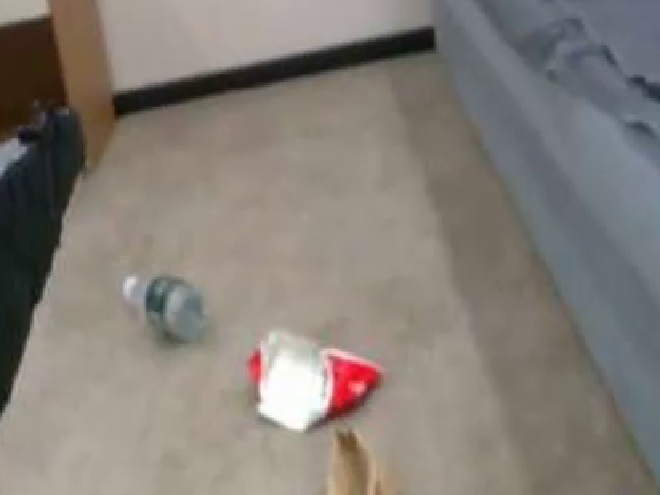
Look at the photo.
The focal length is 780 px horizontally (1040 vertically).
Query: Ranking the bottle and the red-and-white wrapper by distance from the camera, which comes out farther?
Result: the bottle
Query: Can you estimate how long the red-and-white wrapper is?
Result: 14.2 cm
